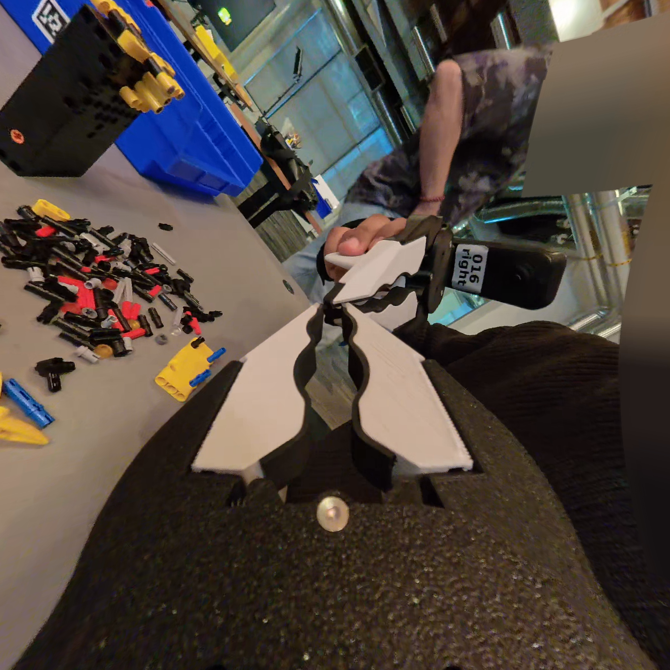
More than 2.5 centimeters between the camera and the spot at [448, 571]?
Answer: yes
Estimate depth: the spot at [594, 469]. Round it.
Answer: about 0.20 meters
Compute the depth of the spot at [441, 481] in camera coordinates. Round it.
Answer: about 0.06 meters
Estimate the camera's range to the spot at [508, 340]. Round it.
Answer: about 0.35 meters
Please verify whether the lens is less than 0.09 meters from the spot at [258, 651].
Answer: yes
